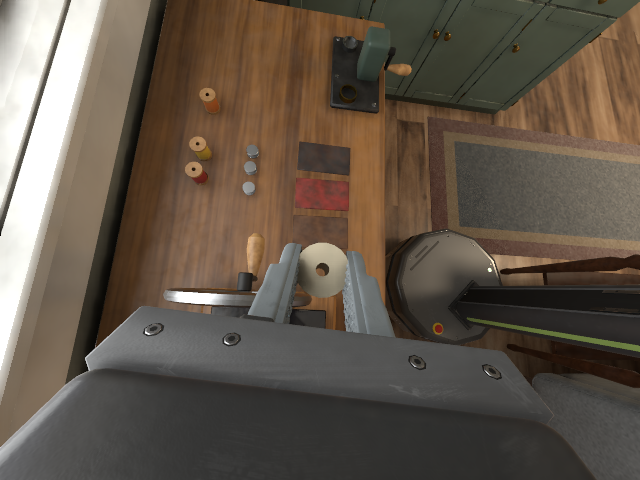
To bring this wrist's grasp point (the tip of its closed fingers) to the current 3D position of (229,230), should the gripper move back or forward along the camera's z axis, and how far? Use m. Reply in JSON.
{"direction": "forward", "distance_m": 0.355}

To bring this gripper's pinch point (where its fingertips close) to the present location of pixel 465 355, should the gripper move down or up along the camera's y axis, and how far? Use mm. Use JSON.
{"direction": "down", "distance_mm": 20}

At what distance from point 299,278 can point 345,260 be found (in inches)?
1.13

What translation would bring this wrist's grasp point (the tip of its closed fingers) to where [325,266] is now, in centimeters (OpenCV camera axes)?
(0.2, 0.3, -0.6)

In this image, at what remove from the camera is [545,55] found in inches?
47.08

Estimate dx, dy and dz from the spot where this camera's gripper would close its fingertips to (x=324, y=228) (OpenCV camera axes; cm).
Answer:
(0.8, -3.8, 37.7)

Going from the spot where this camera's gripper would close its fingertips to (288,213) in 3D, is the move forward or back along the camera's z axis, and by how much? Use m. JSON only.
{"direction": "forward", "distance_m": 0.377}

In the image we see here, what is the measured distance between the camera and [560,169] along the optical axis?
63.91 inches

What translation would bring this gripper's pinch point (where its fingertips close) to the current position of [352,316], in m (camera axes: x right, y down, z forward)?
(0.012, 0.019, -0.057)

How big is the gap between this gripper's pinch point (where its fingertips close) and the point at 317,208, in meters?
0.393

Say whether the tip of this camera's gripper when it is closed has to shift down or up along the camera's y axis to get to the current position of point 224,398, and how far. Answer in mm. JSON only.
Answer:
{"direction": "down", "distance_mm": 19}

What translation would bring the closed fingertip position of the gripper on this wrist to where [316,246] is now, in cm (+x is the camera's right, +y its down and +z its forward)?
(-0.4, -1.0, -1.6)

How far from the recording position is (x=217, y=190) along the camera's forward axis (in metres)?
0.530

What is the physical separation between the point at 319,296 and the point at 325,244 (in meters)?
0.030

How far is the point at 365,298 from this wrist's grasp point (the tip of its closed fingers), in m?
0.055

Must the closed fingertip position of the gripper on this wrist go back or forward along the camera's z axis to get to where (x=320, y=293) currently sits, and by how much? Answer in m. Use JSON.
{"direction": "back", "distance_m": 0.021}

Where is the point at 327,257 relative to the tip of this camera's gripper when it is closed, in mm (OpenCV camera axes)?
(3, -3, -17)

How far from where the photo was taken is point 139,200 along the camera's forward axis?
0.506 meters

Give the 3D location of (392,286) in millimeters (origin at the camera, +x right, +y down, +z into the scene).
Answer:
(324, 208, 1119)

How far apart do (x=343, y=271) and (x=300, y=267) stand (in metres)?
0.025
